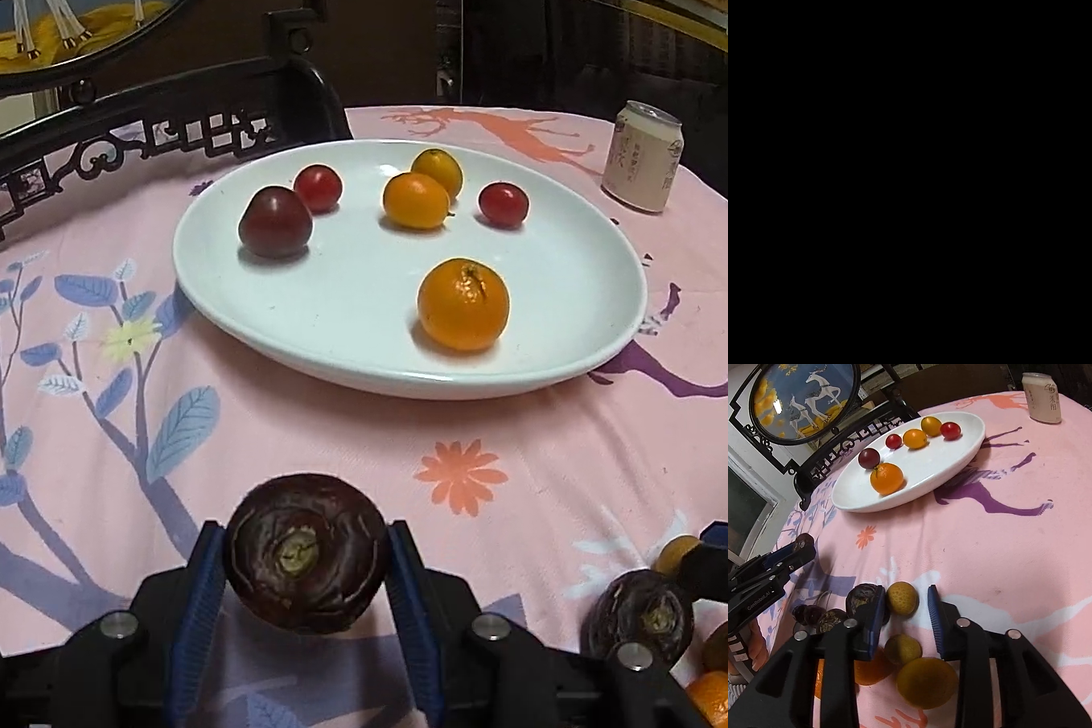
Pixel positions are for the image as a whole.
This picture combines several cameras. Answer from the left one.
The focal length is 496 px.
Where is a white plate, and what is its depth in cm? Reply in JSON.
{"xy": [383, 371], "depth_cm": 16.6}
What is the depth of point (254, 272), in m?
0.261
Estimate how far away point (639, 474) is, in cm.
17.3
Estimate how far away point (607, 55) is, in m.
1.389
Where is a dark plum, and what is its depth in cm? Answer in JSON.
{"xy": [274, 221], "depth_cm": 24.3}
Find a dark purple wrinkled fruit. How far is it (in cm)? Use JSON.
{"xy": [306, 581], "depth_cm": 10.7}
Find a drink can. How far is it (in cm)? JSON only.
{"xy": [642, 158], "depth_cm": 30.0}
